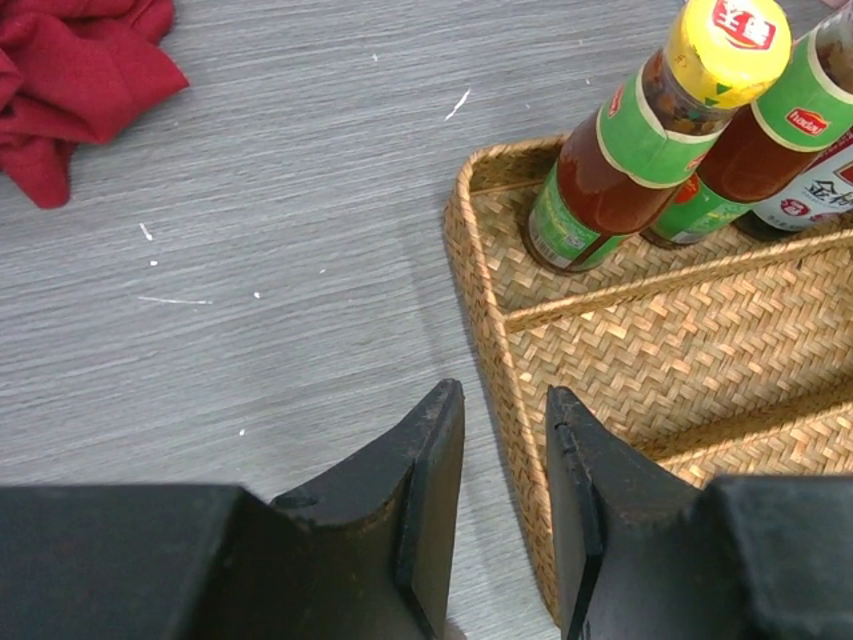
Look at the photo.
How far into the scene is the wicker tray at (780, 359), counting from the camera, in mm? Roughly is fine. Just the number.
351
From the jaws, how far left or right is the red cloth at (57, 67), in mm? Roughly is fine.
211 to the left
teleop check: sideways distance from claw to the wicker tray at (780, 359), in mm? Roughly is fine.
167 to the right
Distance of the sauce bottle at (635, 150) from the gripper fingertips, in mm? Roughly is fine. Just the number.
102
